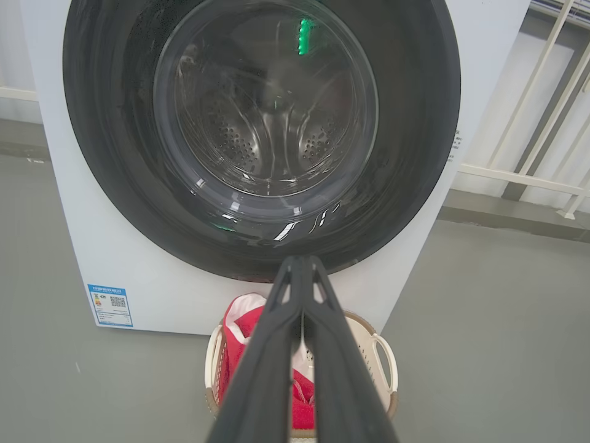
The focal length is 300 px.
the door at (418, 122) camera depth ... 37 centimeters
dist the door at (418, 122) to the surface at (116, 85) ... 37 centimeters
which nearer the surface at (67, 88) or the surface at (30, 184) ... The surface at (67, 88)
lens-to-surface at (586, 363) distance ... 71 centimeters
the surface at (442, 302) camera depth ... 84 centimeters
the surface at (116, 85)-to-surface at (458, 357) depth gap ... 33 centimeters
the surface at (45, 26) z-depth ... 33 centimeters
